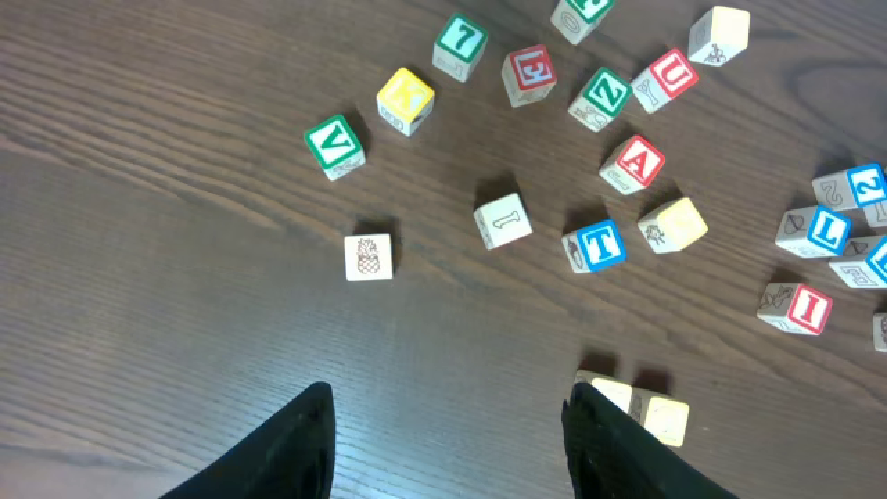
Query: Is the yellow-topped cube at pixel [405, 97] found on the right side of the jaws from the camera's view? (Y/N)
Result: N
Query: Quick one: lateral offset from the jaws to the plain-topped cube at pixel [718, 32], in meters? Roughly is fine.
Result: right: 0.21 meters
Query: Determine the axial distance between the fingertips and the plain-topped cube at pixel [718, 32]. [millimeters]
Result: 308 millimeters
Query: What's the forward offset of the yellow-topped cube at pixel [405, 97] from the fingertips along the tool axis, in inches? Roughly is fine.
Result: 10 inches
